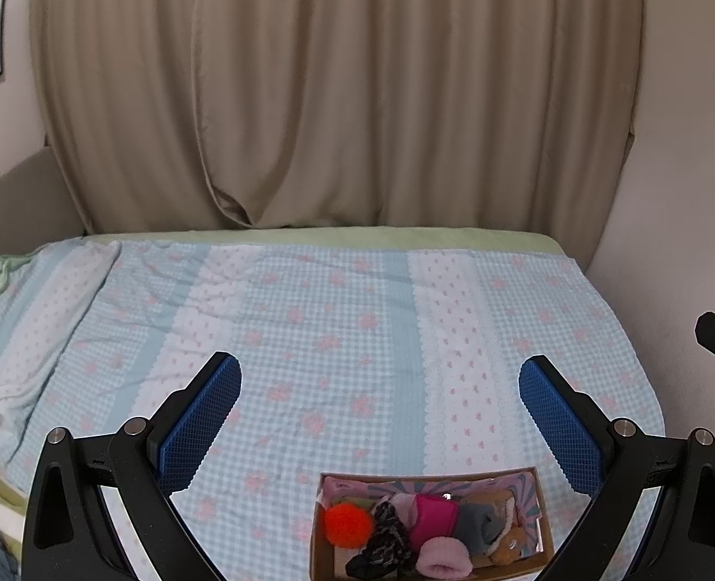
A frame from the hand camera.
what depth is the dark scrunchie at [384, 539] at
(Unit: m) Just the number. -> 0.379
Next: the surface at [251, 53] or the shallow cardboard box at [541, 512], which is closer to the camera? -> shallow cardboard box at [541, 512]
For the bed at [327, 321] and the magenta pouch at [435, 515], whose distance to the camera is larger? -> bed
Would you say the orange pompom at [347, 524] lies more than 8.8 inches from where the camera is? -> Yes.
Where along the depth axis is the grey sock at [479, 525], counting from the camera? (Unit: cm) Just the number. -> 36.1
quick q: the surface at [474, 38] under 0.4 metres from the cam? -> No.
